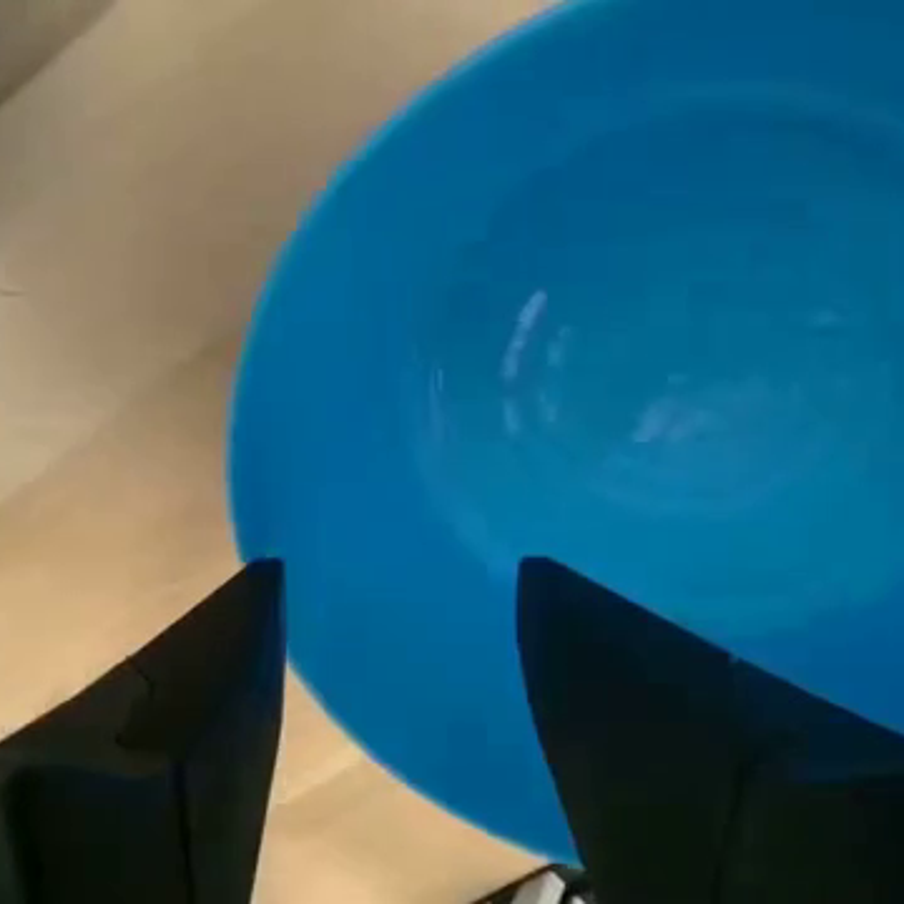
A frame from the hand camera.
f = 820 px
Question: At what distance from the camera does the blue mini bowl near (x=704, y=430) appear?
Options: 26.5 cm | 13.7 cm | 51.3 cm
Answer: 13.7 cm

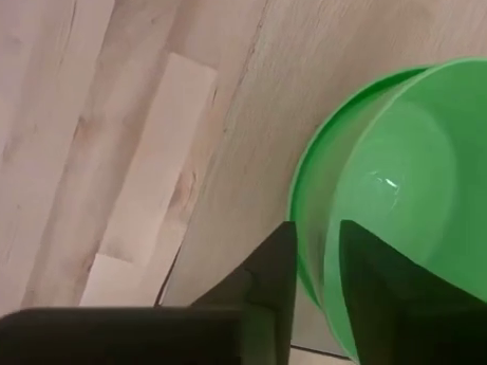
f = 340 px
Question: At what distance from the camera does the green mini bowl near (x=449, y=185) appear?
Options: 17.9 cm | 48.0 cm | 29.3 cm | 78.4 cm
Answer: 17.9 cm

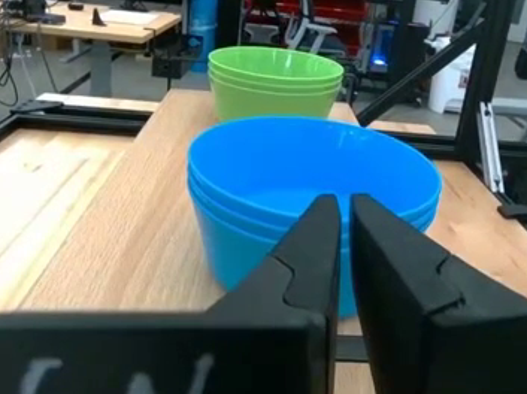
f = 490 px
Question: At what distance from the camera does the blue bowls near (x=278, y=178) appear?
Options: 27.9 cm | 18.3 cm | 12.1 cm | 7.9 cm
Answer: 27.9 cm

